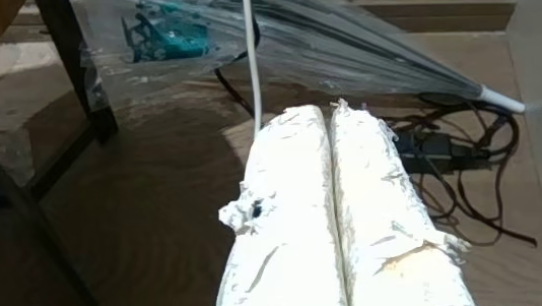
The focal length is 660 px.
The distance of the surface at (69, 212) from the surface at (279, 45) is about 32.6 centimetres.
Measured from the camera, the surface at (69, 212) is 78.5 centimetres away.
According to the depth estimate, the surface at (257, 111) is 81.5 centimetres from the camera.
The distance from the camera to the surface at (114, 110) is 84.5 centimetres.
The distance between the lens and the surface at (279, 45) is 81.5 centimetres.
